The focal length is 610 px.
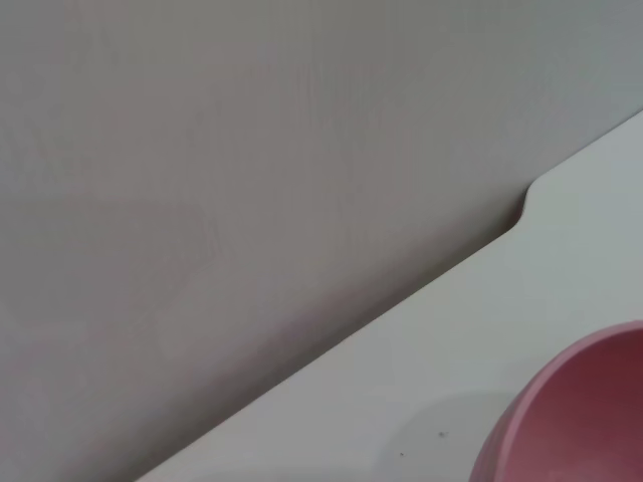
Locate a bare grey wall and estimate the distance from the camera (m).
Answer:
[252,151], 0.272 m

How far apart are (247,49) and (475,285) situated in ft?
0.731

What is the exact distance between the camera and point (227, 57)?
237 mm

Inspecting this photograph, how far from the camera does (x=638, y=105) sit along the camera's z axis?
0.498 metres

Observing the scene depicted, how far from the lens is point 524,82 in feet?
1.234

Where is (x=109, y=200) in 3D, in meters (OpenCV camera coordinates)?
(-0.081, -0.017, 0.242)

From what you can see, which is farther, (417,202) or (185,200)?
(417,202)

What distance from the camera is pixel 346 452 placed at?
319 mm

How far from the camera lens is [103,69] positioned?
211 mm

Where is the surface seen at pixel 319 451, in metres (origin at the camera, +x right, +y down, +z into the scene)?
(0.003, 0.109, 0.321)

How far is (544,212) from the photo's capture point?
433mm

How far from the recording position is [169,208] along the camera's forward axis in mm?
262

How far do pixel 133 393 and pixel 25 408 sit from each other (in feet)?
0.177

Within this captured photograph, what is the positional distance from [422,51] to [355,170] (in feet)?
0.221

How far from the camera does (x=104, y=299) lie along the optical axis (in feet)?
0.886

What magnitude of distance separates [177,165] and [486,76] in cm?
19.2

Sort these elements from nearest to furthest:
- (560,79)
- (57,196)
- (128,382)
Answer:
(57,196) → (128,382) → (560,79)

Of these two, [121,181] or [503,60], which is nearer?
[121,181]
